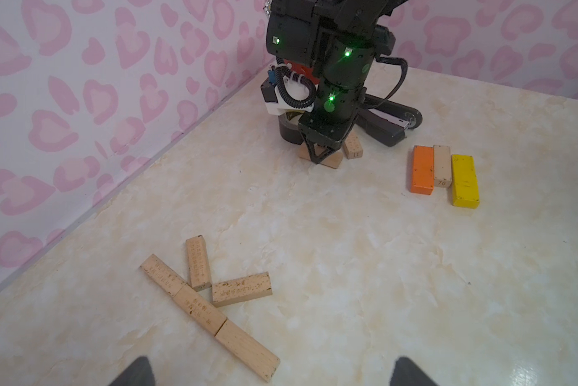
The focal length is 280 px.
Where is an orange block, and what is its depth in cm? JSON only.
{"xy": [424, 153], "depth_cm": 45.1}
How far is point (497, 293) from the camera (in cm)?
32.9
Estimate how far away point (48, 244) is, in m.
0.48
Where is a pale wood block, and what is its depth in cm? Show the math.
Pixel: (253, 286)
Endpoints: (212, 296), (270, 283)
Size in the image = sqrt((270 - 212)^2 + (296 - 283)^2) = 59 px
Real size: about 7.5 cm
Distance from the camera = focal length * real size / size in the image = 280 * 7.5 / 59 = 35.6 cm
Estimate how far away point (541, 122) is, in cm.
48.1
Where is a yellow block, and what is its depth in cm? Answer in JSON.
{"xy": [466, 188], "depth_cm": 40.1}
